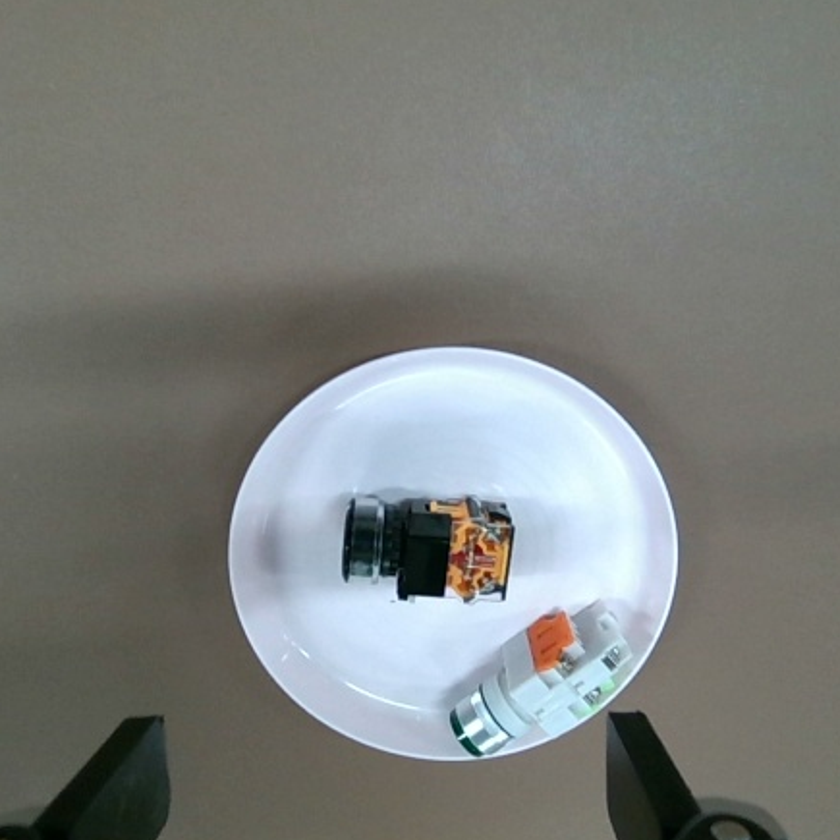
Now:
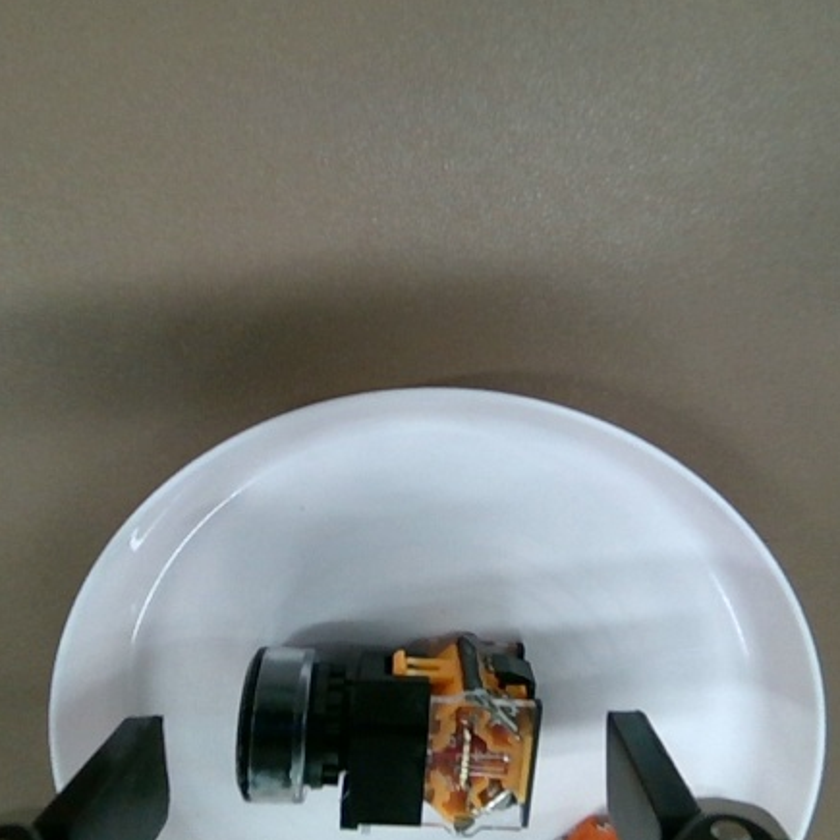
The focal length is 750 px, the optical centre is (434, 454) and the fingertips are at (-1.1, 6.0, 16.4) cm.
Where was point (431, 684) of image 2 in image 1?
[452, 517]
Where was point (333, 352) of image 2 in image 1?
[394, 325]
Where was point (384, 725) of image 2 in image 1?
[425, 536]
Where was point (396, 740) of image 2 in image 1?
[432, 544]
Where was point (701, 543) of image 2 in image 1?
[613, 446]
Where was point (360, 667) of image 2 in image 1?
[411, 508]
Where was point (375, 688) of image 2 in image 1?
[420, 518]
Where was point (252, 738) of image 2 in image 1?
[351, 545]
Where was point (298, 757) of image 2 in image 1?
[377, 557]
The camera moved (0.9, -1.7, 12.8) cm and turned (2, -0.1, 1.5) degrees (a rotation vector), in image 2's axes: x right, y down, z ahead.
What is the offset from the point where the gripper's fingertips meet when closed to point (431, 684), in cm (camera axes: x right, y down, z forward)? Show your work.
Match in image 1: (452, 517)
Lens distortion: small
Without the rotation = (452, 517) rotated by (-2, 0.1, -1.5) degrees = (455, 543)
Disparity in y = 543 - 684 = -141 px
Pixels from centre = 543 - 454 = 89 px
Depth = (focal length · move down - pixels from centre · move ahead) / disparity = (750 · (-1.7) - 89 · 12.8) / (-141) = (-1275 - 1139.2) / (-141) = -2414.2 / (-141) = 17.1 cm
Right of the camera = (x - centre x) · depth / focal length = (431 - 434) · 17.1 / 750 = -0.1 cm
Down from the camera = (y - centre y) · depth / focal length = (684 - 454) · 17.1 / 750 = 5.2 cm
Offset = (right, down, depth) - fingertips = (-0.1, 5.2, 17.1) - (-1.1, 6.0, 16.4) = (1.0, -0.8, 0.7) cm
Between the fingers? maybe
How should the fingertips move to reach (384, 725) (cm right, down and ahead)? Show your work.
Match in image 1: (425, 536)
Lens distortion: small
Without the rotation = (425, 536) rotated by (-2, 0.1, -1.5) degrees = (429, 563)
Disparity in y = 563 - 725 = -162 px
Pixels from centre = 563 - 454 = 109 px
Depth = (focal length · move down - pixels from centre · move ahead) / disparity = (750 · (-1.7) - 109 · 12.8) / (-162) = (-1275 - 1395.2) / (-162) = -2670.2 / (-162) = 16.5 cm
Right of the camera = (x - centre x) · depth / focal length = (384 - 434) · 16.5 / 750 = -1.1 cm
Down from the camera = (y - centre y) · depth / focal length = (725 - 454) · 16.5 / 750 = 6.0 cm
Offset = (right, down, depth) - fingertips = (-1.1, 6.0, 16.5) - (-1.1, 6.0, 16.4) = (0.0, 0.0, 0.1) cm
Between the fingers? yes
